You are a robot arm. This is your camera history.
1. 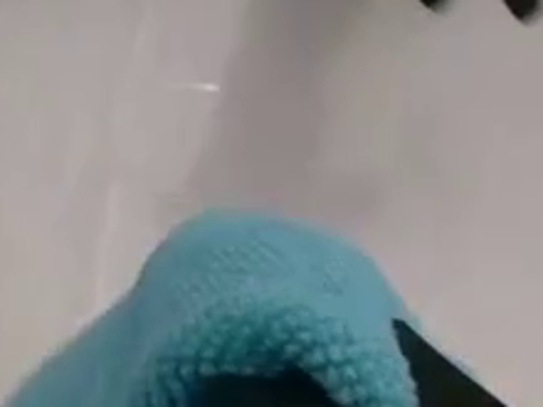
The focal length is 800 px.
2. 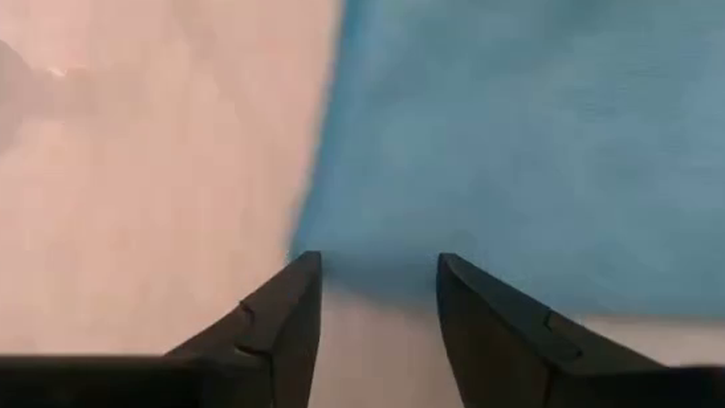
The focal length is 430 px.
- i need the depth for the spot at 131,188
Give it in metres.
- 0.156 meters.
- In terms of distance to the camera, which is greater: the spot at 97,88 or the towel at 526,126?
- The spot at 97,88.
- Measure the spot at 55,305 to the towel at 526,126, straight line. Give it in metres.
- 0.173 meters.
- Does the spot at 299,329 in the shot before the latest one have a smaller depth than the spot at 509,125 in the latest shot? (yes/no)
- Yes.
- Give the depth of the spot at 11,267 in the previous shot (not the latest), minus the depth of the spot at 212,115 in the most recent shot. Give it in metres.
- 0.240 meters.
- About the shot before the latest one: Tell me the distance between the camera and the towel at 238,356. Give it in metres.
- 0.091 meters.
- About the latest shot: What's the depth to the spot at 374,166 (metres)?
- 0.147 meters.
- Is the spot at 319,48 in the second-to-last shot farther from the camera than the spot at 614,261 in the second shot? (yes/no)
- Yes.
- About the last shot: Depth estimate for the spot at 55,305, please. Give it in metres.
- 0.144 meters.
